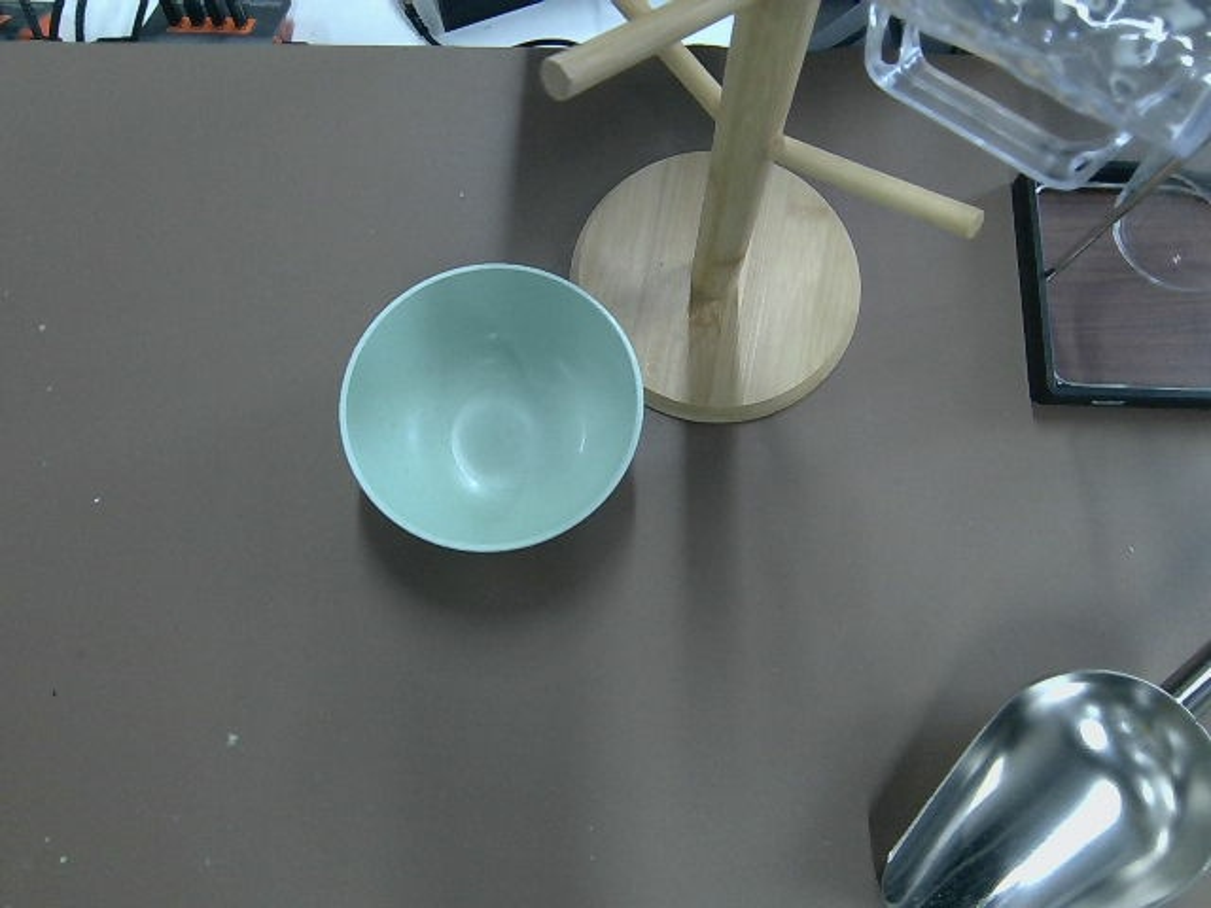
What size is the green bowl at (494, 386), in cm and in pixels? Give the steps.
Actual size ≈ 13.4 cm
Edges: (339, 408), (642, 408)
Apparent size = 642 − 339 = 303 px
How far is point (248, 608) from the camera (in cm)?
42.2
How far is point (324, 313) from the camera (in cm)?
46.3
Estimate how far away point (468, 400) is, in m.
0.44
